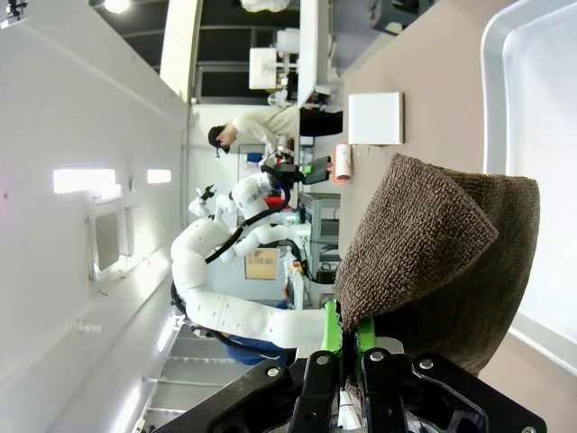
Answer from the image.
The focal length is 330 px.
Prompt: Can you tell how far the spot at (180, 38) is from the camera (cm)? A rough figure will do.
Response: Measured from the camera, the spot at (180, 38) is 494 cm away.

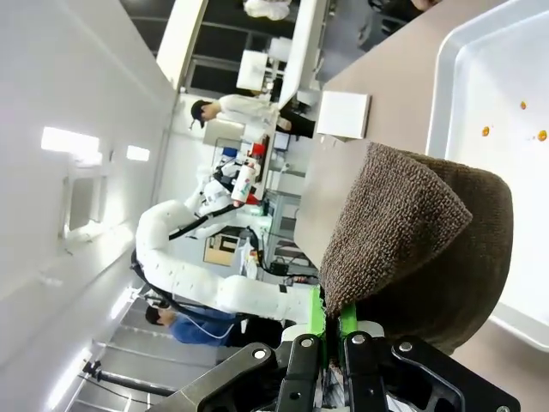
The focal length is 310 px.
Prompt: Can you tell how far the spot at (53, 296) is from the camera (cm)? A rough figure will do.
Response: Measured from the camera, the spot at (53, 296) is 234 cm away.

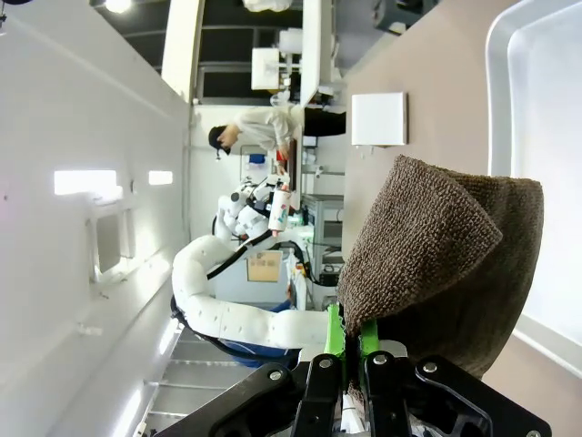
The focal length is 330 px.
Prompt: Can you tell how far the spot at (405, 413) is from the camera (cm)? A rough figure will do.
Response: Measured from the camera, the spot at (405, 413) is 7 cm away.

